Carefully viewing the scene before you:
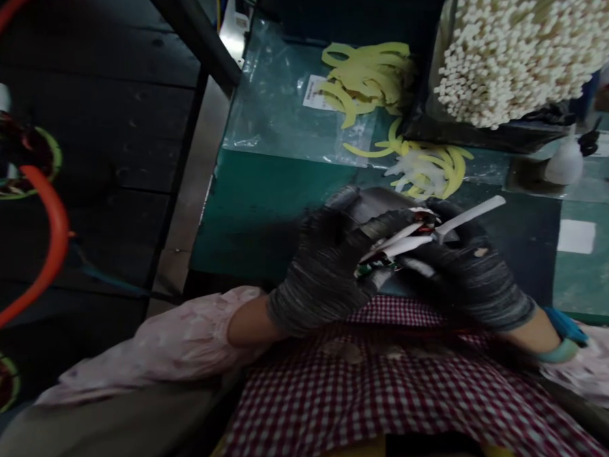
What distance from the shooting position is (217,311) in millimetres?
228

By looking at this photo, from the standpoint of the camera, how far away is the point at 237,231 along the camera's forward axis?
32.4 centimetres

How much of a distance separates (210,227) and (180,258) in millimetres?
74

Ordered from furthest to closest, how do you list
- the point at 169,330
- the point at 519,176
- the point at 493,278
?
the point at 519,176 → the point at 169,330 → the point at 493,278

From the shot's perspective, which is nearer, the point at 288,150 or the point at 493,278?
the point at 493,278

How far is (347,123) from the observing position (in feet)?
0.988

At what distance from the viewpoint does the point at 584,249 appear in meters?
0.246

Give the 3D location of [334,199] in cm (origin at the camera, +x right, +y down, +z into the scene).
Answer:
(2.7, -3.3, 18.4)

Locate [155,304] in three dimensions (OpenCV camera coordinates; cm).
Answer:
(-20.9, 14.6, 34.4)

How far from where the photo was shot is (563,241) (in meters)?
0.250

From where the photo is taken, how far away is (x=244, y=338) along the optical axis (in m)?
0.196

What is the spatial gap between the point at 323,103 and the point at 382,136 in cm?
10.4

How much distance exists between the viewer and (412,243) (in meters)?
0.172

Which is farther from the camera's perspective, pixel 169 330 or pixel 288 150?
pixel 288 150

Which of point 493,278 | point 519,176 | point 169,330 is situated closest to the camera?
point 493,278

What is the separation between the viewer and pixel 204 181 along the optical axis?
33.2cm

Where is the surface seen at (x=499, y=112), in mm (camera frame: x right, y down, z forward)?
(185, -147, 178)

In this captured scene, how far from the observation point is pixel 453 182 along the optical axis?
0.273 metres

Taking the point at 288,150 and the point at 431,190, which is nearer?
the point at 431,190

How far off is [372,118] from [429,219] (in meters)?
0.227

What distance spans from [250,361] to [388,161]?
14.40 inches

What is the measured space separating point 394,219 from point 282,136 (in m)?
0.248

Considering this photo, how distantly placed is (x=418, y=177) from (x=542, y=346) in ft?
0.891
